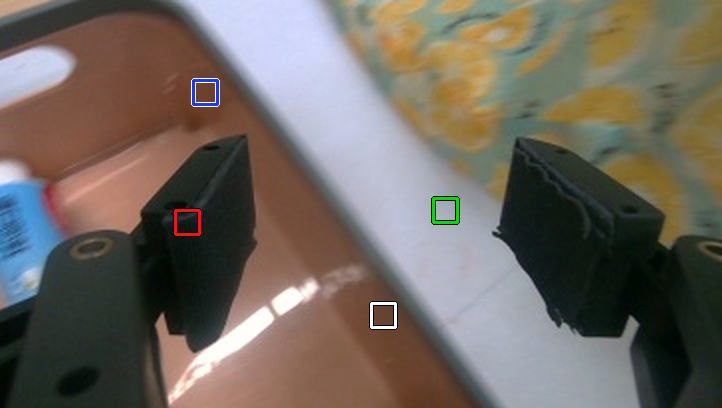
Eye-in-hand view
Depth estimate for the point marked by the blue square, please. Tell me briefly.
Its depth is about 224 mm.
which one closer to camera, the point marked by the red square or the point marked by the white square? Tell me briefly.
Pretty sure it's the point marked by the red square.
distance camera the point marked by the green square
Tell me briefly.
Somewhere near 249 mm.
